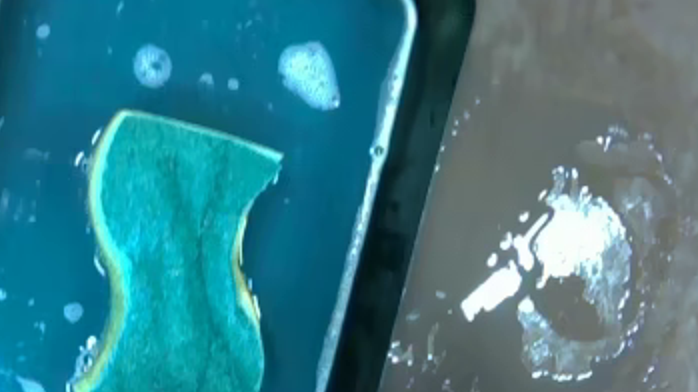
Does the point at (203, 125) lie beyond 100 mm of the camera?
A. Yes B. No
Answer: A
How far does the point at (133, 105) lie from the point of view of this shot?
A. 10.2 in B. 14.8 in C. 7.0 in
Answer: A
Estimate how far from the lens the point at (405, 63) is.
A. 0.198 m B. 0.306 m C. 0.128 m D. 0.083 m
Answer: B
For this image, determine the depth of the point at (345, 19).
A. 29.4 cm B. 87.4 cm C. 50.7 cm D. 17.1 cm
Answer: A
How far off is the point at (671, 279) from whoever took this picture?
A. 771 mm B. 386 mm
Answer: B
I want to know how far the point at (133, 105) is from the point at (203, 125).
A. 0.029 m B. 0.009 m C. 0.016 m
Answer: A
